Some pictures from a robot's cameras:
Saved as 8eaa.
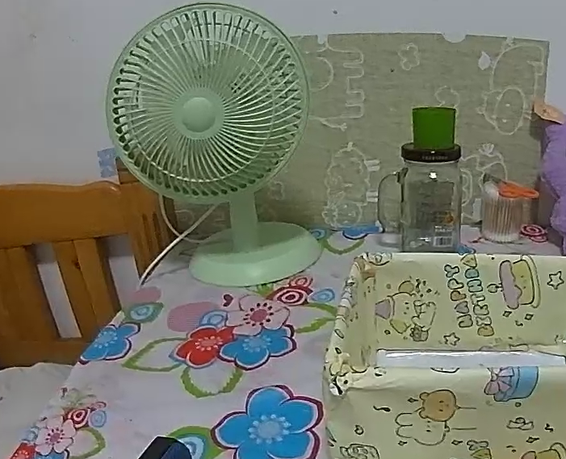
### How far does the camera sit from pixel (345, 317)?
30.2 centimetres

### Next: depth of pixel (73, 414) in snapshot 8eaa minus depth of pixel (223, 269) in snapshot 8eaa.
-22.1 centimetres

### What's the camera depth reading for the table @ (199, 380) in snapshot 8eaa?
41.6 centimetres

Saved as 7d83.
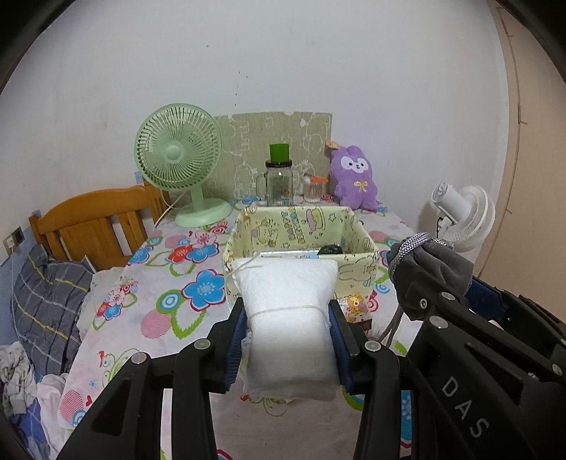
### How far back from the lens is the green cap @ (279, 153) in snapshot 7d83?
52.1 centimetres

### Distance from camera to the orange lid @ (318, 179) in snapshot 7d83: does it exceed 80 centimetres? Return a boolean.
false

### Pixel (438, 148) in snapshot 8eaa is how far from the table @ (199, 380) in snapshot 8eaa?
36.2 centimetres

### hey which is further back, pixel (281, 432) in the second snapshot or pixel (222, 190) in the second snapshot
pixel (222, 190) in the second snapshot

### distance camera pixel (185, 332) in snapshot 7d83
26.5 centimetres

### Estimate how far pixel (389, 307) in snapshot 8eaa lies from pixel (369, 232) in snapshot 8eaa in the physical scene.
32.1 centimetres

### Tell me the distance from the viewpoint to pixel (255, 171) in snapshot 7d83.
66.7 centimetres

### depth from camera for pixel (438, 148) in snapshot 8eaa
54.8 centimetres

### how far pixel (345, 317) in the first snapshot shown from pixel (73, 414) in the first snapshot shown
25.6 centimetres

